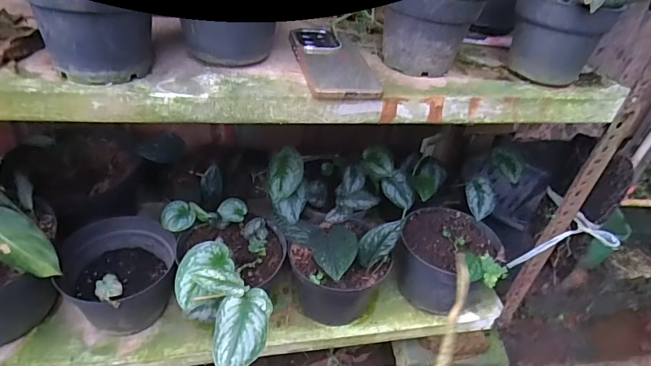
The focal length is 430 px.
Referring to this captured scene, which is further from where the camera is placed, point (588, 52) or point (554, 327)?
point (554, 327)

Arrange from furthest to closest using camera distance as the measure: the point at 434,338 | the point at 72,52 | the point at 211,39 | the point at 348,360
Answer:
the point at 348,360, the point at 434,338, the point at 211,39, the point at 72,52

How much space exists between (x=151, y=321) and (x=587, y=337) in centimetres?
110.2

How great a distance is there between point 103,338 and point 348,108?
1.812 feet

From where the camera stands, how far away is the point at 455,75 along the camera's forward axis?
1.750 ft

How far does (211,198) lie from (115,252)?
0.601ft

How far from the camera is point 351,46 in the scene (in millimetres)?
530

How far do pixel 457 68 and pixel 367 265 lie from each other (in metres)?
0.32

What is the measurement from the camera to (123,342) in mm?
688

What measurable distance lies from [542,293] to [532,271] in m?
0.48

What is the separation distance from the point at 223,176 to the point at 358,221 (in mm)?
273

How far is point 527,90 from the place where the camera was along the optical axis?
0.52 metres

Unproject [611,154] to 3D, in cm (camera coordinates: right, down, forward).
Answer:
(38.1, -3.8, 57.7)

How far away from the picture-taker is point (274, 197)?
73.4 cm

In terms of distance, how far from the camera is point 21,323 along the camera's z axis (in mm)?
670

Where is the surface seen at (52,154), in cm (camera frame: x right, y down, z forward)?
(-48.9, -5.1, 77.7)

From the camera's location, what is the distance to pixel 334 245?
69.4cm

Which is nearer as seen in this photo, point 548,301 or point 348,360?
point 348,360

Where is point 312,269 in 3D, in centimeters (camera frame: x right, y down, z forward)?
(-2.2, 14.2, 70.7)

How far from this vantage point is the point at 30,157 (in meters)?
0.75

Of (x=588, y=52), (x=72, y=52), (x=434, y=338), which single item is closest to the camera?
(x=72, y=52)

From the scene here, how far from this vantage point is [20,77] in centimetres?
40.4
